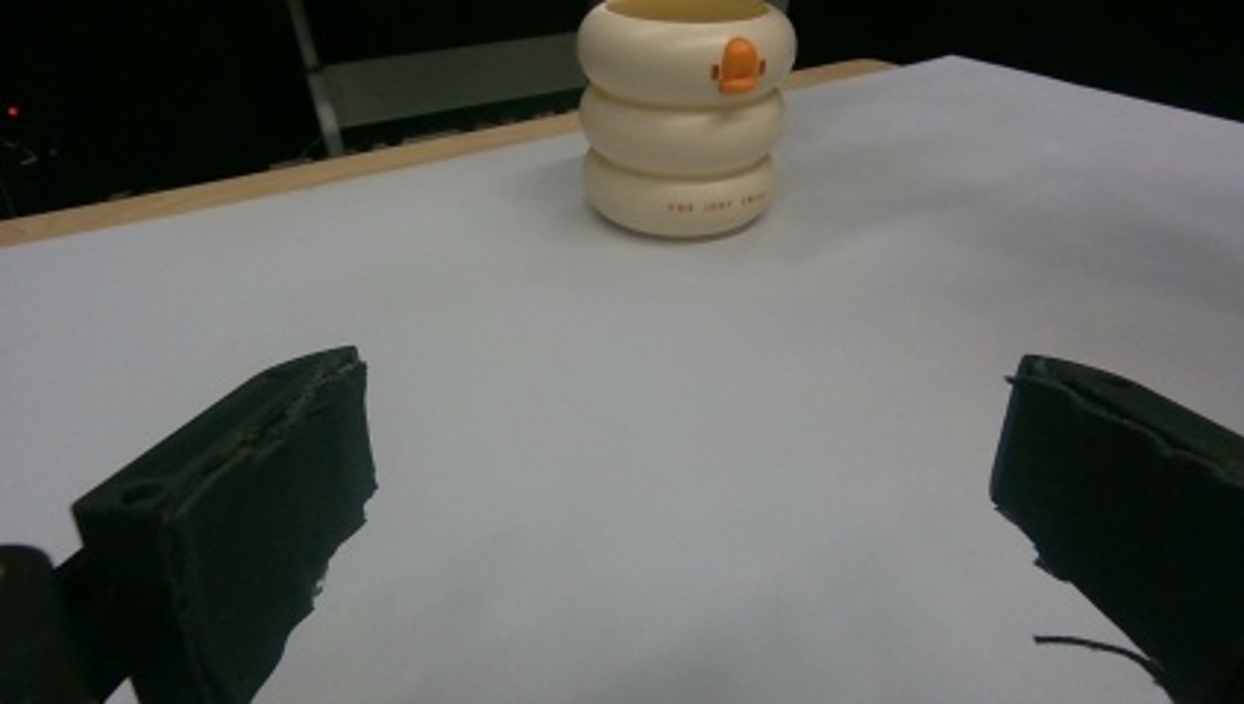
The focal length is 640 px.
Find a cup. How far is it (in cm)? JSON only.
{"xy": [685, 60], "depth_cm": 26.4}
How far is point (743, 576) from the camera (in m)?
0.17
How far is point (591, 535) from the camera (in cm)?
18.1
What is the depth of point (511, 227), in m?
0.33
